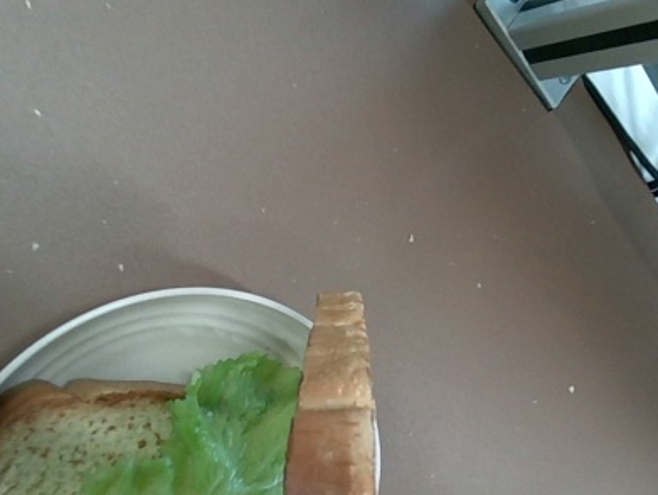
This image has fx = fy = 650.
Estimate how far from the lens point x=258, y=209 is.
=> 318 millimetres
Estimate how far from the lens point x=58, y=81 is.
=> 274 millimetres
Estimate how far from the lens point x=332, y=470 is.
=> 125 millimetres
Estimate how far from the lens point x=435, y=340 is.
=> 377 millimetres
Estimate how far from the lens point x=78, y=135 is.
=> 278 millimetres
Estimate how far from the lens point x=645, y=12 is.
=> 301 millimetres
